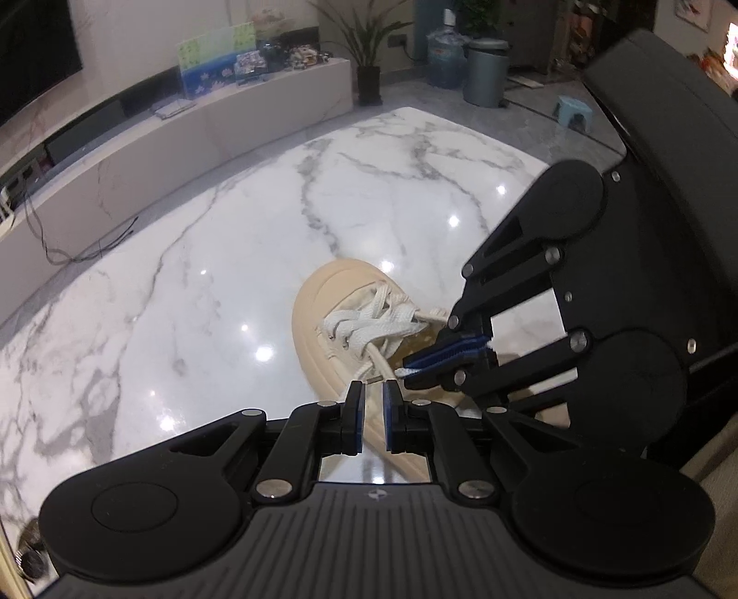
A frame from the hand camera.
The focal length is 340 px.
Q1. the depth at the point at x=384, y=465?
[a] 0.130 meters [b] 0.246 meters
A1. [b]

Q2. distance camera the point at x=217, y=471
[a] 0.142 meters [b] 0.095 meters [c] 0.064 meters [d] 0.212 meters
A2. [c]

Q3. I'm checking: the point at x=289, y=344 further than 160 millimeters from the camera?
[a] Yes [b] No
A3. [a]

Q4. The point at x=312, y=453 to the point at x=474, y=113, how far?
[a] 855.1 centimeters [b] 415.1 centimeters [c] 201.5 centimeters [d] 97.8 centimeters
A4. [c]

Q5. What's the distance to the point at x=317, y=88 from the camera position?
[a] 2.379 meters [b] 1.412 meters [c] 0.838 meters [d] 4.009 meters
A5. [b]

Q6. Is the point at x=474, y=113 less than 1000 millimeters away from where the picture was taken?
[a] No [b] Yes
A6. [a]

